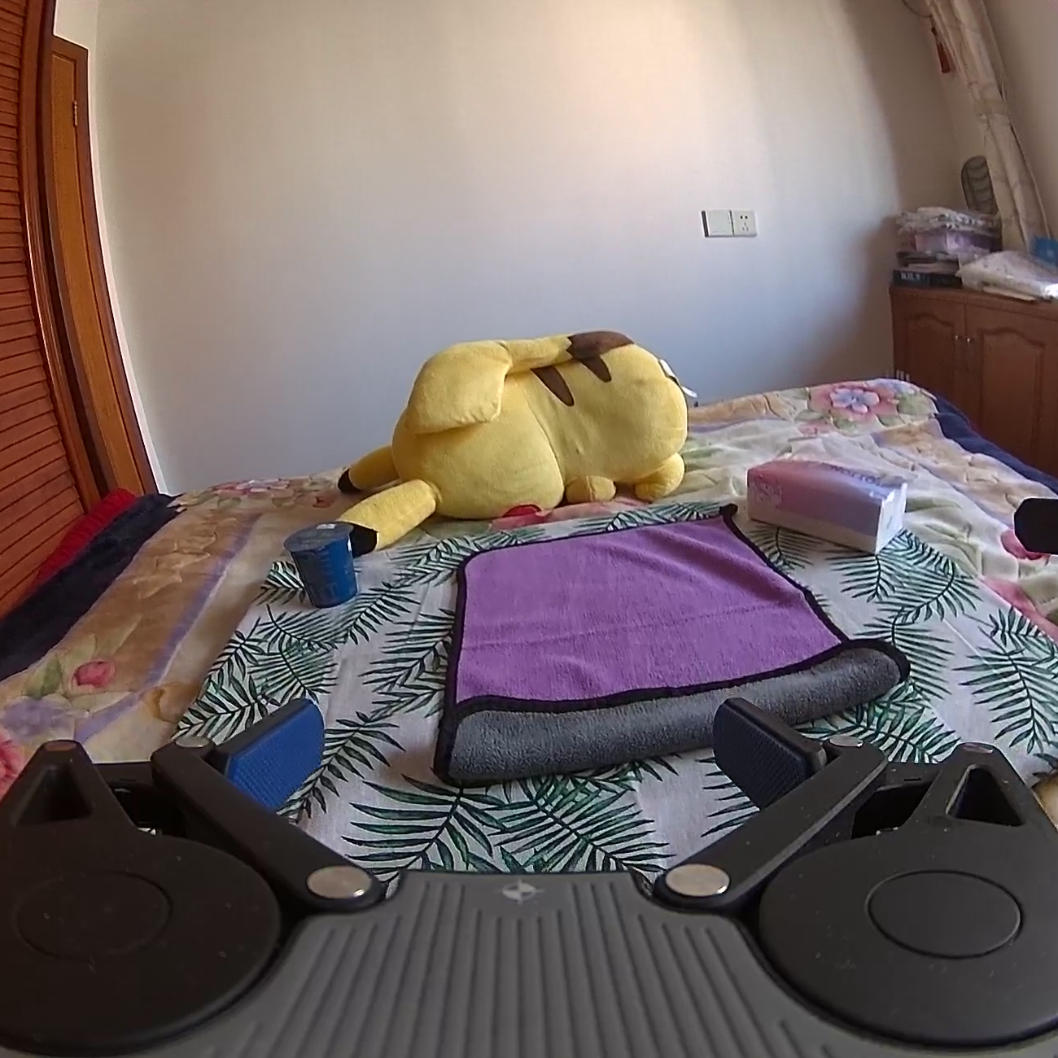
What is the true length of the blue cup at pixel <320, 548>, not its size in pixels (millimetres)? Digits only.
78

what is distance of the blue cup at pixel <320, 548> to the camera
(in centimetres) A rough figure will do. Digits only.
53

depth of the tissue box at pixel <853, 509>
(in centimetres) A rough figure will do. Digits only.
51

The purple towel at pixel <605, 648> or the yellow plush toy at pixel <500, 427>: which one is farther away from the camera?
yellow plush toy

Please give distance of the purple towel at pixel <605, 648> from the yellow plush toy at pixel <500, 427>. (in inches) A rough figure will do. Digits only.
15

